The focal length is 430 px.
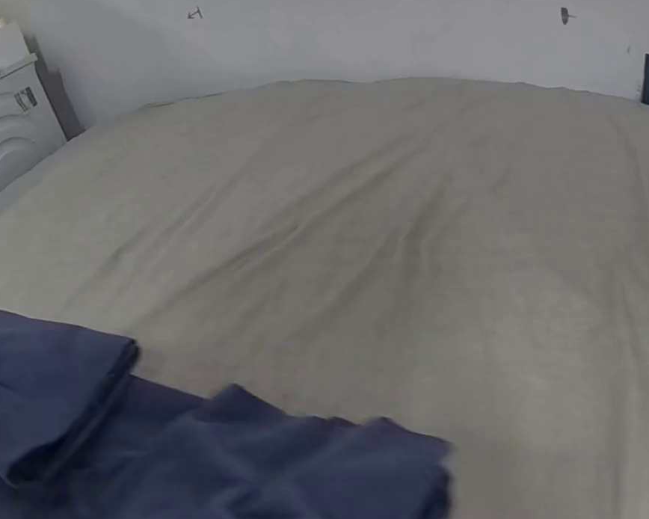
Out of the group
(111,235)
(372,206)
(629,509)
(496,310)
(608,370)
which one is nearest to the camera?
(629,509)

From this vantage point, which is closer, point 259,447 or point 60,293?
point 259,447

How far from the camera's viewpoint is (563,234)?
1.277ft

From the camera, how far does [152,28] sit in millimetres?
1172

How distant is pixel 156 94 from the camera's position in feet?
4.31

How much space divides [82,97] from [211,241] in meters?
1.34

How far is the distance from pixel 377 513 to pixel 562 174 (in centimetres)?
46.9

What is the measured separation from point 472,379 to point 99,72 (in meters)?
1.56

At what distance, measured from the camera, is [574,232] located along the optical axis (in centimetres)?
39.1

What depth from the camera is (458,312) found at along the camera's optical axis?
32.6 centimetres

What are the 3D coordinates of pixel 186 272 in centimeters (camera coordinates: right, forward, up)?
(-14.3, 43.0, -1.0)

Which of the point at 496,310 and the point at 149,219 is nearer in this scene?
the point at 496,310

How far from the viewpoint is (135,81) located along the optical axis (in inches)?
51.24

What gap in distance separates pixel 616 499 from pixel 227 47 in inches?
52.21

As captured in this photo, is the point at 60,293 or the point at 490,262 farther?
the point at 60,293

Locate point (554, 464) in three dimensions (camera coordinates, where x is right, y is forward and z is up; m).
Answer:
(0.145, 0.215, -0.117)

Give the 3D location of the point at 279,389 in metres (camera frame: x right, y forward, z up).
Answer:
(-0.032, 0.292, -0.093)

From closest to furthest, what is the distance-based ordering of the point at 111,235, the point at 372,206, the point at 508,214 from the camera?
the point at 508,214, the point at 372,206, the point at 111,235

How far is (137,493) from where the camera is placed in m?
0.23

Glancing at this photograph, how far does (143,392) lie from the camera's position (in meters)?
0.29

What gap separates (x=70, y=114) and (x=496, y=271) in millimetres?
1672

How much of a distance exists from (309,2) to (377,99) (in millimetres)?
435

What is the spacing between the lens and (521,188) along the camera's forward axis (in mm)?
469
